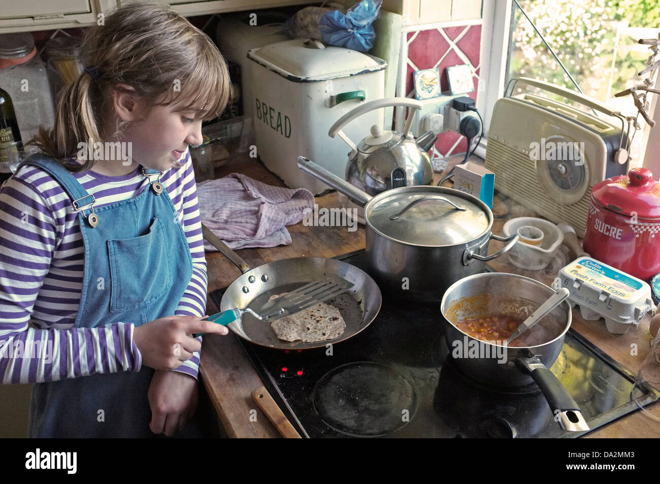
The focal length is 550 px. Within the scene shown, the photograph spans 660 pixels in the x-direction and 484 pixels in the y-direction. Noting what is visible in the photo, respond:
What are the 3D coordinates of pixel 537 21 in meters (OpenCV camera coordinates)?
(0.60, -0.63, 1.59)

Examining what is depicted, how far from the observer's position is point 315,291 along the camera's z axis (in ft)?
3.33

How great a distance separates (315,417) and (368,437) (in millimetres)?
79

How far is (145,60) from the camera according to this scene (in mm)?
769

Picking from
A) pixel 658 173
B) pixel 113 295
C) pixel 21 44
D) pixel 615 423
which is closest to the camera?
pixel 615 423

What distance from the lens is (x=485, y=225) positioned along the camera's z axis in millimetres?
947

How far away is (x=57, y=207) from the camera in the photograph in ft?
2.60

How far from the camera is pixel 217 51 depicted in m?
0.87

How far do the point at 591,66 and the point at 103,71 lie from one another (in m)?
2.21

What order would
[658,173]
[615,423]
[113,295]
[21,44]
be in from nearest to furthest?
[615,423], [113,295], [658,173], [21,44]

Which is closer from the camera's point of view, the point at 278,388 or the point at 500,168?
the point at 278,388

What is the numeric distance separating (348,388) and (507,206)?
2.23ft

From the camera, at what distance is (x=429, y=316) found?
94cm

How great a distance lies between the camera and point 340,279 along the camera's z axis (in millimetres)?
1045

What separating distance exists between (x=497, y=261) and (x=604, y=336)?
10.2 inches

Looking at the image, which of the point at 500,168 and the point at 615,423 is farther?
the point at 500,168

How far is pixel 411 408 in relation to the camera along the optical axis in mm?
763

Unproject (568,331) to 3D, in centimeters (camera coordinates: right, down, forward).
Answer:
(38, 14, 89)

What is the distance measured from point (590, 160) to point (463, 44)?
1.98 ft

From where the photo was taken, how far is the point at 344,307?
0.98 metres

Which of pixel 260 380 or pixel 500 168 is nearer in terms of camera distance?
pixel 260 380

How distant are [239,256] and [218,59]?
16.4 inches

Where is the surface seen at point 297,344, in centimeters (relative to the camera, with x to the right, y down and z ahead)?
(-5, 16, 89)
